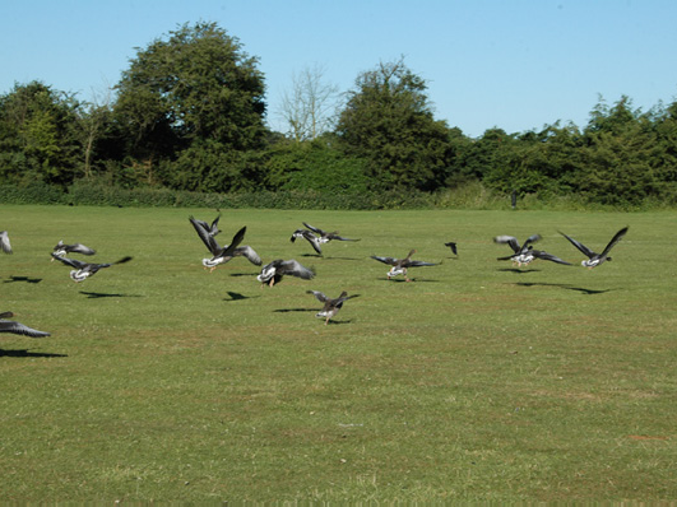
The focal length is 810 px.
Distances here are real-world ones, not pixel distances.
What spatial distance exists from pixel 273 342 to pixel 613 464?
24.2 ft

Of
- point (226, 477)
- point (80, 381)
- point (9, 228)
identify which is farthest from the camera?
point (9, 228)

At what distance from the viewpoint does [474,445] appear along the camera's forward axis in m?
8.46

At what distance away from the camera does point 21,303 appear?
18.3 meters

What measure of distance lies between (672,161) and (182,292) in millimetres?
65244

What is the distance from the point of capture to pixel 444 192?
79459mm

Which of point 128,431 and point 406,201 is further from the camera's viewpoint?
point 406,201

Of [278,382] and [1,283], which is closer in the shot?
[278,382]

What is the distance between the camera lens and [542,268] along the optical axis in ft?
90.4

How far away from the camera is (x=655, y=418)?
9.53 m

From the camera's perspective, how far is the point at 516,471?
769 cm

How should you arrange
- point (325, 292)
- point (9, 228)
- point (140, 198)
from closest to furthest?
point (325, 292), point (9, 228), point (140, 198)

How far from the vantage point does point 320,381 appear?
11.2m

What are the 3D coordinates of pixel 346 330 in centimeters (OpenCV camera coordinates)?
(15, 147, 1540)

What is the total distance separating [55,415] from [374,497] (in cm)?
428

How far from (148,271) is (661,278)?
15533mm

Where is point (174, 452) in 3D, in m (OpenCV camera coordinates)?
(-1.66, 2.02, 8.15)

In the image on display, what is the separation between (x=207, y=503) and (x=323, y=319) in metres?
9.82

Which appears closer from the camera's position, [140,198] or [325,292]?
[325,292]

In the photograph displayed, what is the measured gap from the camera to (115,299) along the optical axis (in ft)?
63.3

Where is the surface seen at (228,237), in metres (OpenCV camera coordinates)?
(-5.43, -0.79, 39.93)

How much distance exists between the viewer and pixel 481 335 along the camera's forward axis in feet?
49.1

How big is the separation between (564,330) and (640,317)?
2.55 meters
